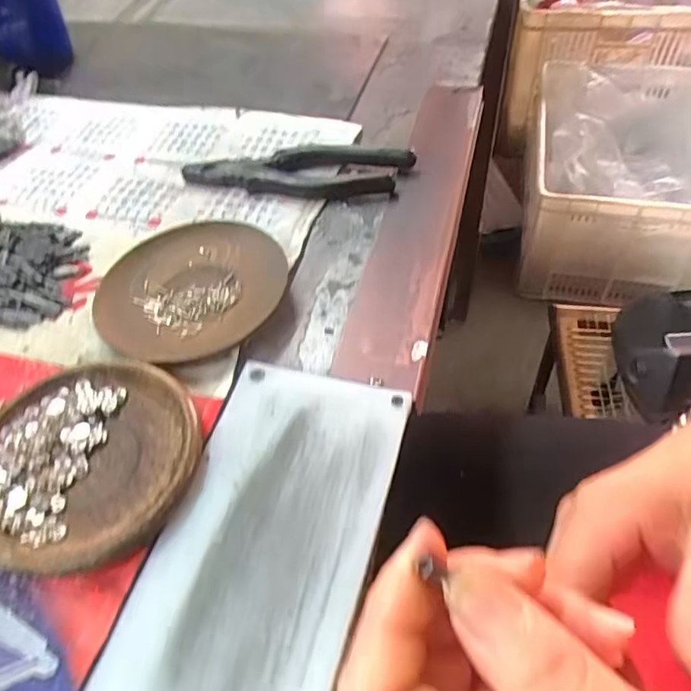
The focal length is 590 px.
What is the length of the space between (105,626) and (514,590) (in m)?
0.183

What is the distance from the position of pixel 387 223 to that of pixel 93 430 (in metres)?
0.227

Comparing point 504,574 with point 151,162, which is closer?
point 504,574

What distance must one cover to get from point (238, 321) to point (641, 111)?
1.237 metres

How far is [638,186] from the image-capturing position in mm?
1102

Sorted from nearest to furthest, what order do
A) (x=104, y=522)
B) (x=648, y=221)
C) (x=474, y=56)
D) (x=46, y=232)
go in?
(x=104, y=522) < (x=46, y=232) < (x=474, y=56) < (x=648, y=221)

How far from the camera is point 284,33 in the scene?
2.033 ft

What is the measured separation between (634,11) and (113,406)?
145.0 cm

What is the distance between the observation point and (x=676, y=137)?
129.7cm

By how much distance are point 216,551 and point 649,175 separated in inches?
45.27

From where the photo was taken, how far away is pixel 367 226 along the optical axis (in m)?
0.401

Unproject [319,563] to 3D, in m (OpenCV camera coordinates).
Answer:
(-0.011, 0.094, 0.252)

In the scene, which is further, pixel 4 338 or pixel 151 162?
pixel 151 162

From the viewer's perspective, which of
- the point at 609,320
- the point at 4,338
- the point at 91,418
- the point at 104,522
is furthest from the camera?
the point at 609,320

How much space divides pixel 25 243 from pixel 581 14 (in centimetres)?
131.0

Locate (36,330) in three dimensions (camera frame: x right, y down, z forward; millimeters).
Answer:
(-193, -9, 366)

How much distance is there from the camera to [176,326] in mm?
350

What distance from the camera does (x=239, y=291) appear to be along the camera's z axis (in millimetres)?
363

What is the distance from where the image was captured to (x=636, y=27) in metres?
1.280

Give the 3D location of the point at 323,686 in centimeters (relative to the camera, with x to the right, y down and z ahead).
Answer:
(-0.8, 13.2, 22.6)

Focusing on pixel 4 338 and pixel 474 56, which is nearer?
pixel 4 338

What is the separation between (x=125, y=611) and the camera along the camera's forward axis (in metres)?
0.248

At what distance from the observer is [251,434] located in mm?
298
